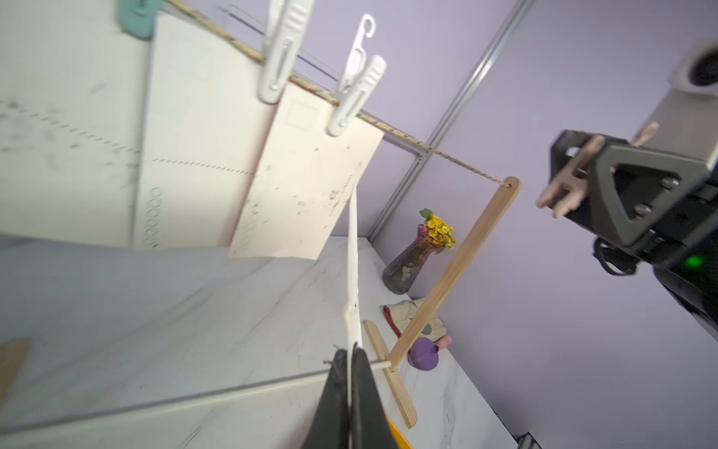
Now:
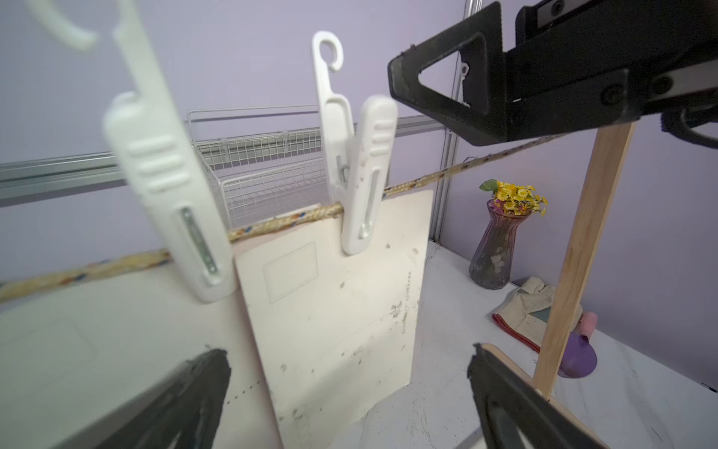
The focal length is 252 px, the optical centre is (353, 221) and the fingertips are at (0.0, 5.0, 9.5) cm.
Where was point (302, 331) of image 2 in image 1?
[285, 159]
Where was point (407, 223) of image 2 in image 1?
[364, 146]
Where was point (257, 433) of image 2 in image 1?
[228, 205]
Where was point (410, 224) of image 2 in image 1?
[365, 148]
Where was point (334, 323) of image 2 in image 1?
[301, 172]
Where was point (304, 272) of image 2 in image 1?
[306, 122]
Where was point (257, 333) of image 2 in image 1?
[270, 134]
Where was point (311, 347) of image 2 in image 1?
[284, 175]
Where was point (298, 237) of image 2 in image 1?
[313, 100]
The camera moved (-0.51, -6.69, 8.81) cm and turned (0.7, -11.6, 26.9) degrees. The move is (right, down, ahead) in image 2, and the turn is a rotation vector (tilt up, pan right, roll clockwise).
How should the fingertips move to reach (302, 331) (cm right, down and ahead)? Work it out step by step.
In image 1: (285, 159)
Lens distortion: small, but non-square pixels can throw off triangulation
Estimated depth ≈ 10.9 cm
Right of the camera ≈ -2.2 cm
Down from the camera ≈ 4.5 cm
From the fingertips = (right, down, depth) - fingertips = (-2.2, 4.5, 10.9) - (0.0, 5.0, 9.5) = (-2.2, -0.5, 1.4) cm
Between the fingers? maybe
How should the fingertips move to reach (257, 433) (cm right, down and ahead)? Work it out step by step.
In image 1: (228, 205)
Lens distortion: small
With the camera's turn undone = (228, 205) rotated by (-0.7, 11.6, -26.9) degrees = (291, 252)
Disparity in y = 252 - 433 = -181 px
Pixels from centre = 252 - 221 = 31 px
Depth = (focal length · move down - pixels from centre · move ahead) / disparity = (252 · (-6.69) - 31 · 8.81) / (-181) = (-1685.88 - 273.11) / (-181) = -1958.99 / (-181) = 10.8 cm
Right of the camera ≈ -4.2 cm
Down from the camera ≈ 8.6 cm
From the fingertips = (right, down, depth) - fingertips = (-4.2, 8.6, 10.8) - (0.0, 5.0, 9.5) = (-4.2, 3.6, 1.3) cm
Between the fingers? no
